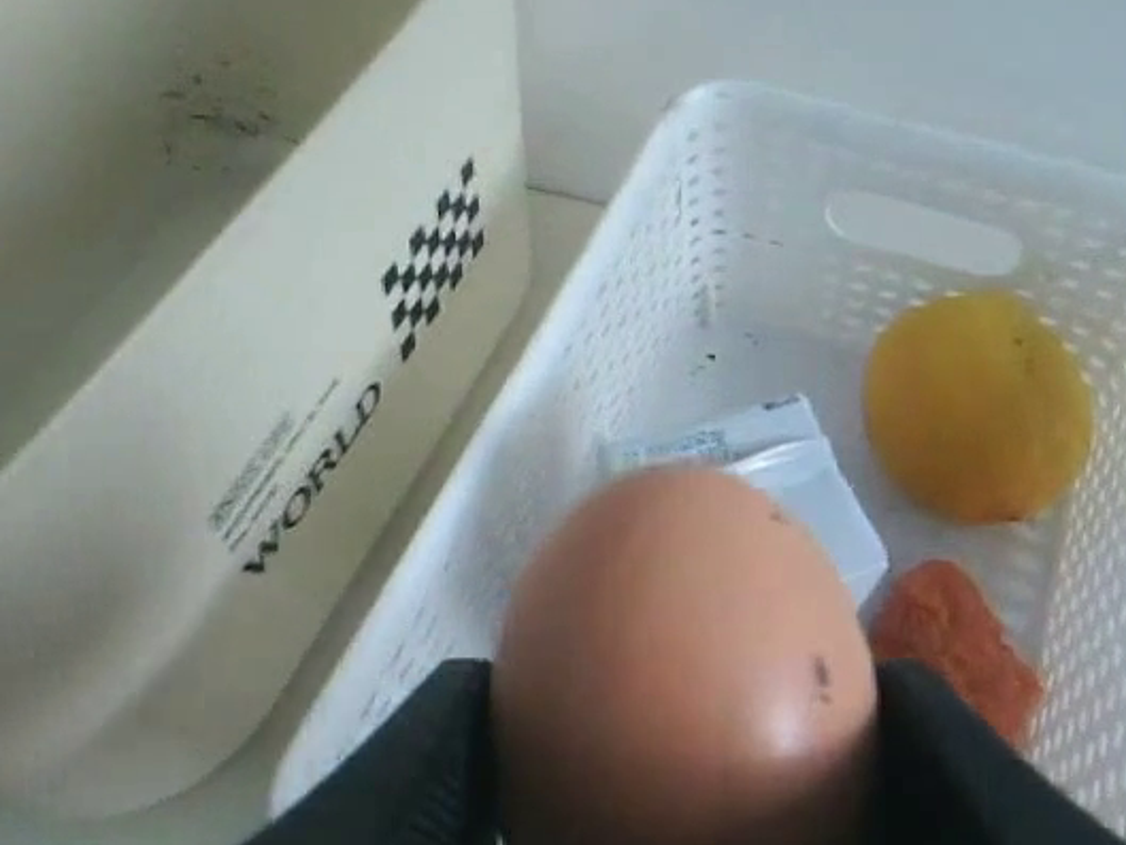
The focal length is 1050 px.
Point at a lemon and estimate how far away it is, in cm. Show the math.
Position in the image: (975, 396)
Edge pixels: (961, 294), (994, 519)
Size in the image = sqrt((994 - 961)**2 + (519 - 294)**2) = 227 px
True size ~ 6.2 cm
Distance = focal length * true size / size in the image = 1050 * 6.2 / 227 = 28.7 cm
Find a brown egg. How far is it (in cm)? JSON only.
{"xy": [684, 673], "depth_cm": 9.4}
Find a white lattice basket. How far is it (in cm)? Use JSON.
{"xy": [746, 269], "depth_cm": 32.7}
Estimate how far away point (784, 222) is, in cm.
30.7
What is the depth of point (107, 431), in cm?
17.1
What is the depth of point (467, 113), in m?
0.257
